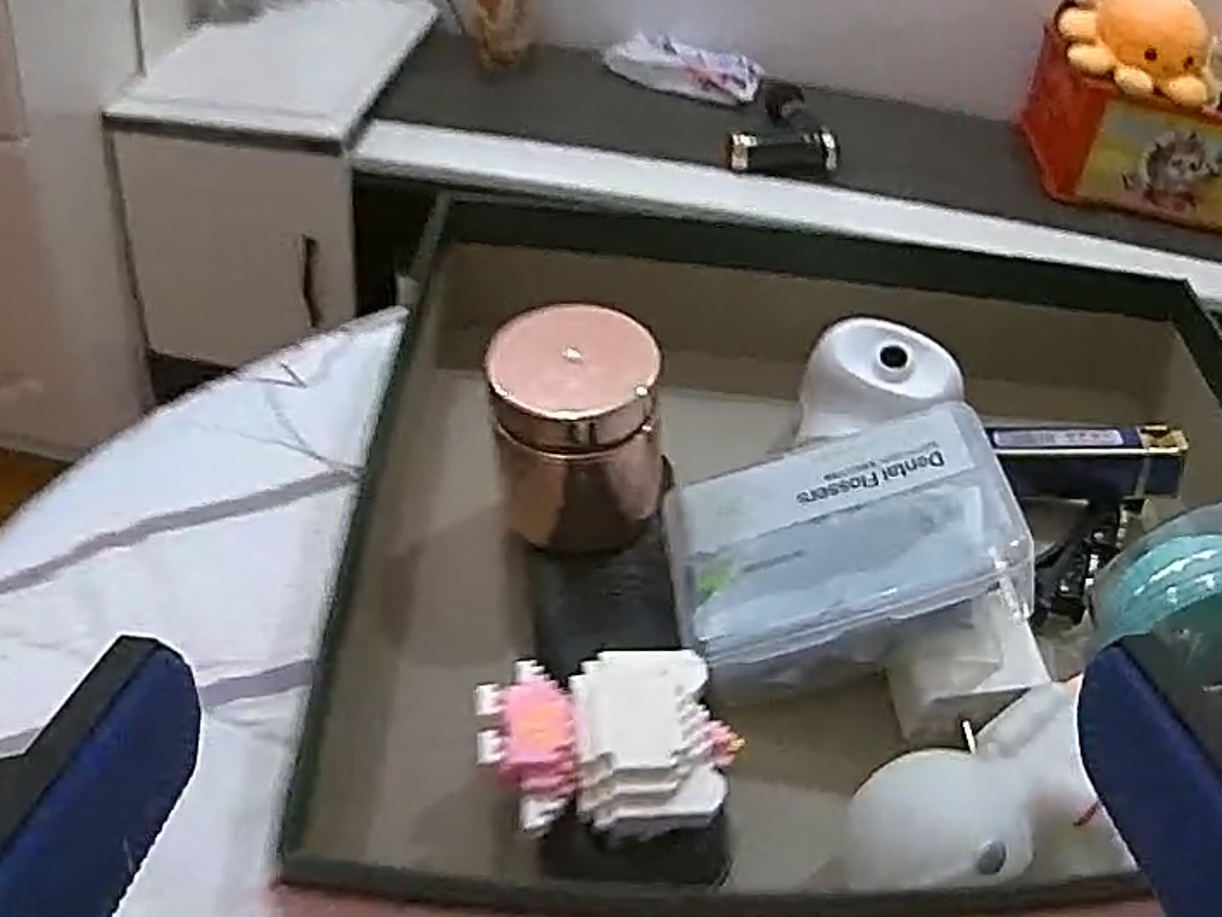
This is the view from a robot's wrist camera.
> How far is the copper jar from where the picture was taken? Use a full sentence.
From the lens, the copper jar is about 27.3 cm away.
> gripper aperture needed for the copper jar? Use a full sentence.
To grasp the copper jar, the gripper must open about 4.3 cm.
> Give me the longest visible dimension of the copper jar. Use a full sentence.
The span of the copper jar along its longest direction is 6.7 cm.
